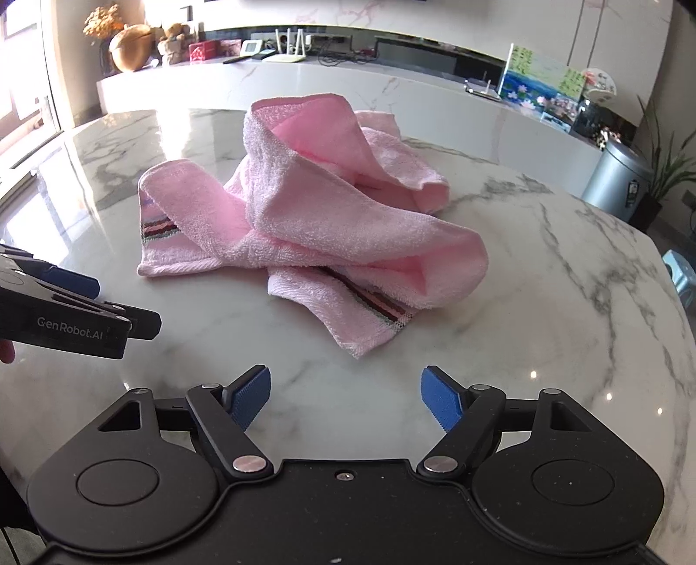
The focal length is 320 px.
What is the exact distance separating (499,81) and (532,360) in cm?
141.0

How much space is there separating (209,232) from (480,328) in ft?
0.625

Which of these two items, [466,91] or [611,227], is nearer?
[611,227]

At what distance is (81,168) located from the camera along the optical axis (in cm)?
32.3

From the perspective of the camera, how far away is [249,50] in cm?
126.6

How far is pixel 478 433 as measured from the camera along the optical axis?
67 mm

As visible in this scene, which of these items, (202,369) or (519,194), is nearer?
(202,369)

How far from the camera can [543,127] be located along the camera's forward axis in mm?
872

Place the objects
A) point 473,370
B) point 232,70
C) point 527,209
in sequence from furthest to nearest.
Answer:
point 232,70, point 527,209, point 473,370

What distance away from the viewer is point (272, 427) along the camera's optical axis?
151mm

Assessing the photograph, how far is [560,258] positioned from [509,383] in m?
0.159

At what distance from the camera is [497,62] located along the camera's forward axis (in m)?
0.994

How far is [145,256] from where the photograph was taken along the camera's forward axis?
0.209 meters

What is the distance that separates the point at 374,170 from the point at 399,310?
0.314ft

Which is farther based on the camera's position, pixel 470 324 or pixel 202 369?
pixel 470 324

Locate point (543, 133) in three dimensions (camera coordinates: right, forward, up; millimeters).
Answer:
(700, 888, 584)

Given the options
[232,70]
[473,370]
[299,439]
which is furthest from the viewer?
[232,70]

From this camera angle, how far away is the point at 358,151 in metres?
0.193

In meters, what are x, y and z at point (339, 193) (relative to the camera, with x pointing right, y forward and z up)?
(-0.003, 0.169, 0.056)

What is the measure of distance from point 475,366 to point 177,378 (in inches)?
6.90

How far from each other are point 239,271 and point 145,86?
6.579 ft

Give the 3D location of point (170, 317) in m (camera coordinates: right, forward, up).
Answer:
(-0.113, 0.186, -0.013)

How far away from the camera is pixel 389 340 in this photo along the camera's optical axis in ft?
0.612
